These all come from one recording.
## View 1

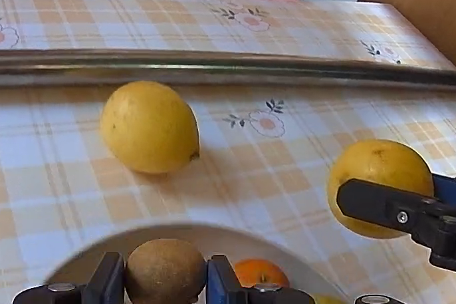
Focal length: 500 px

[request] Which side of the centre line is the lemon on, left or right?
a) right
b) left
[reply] b
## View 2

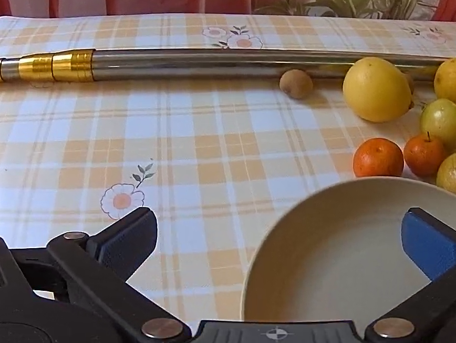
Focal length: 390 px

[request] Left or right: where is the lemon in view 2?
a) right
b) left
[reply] a
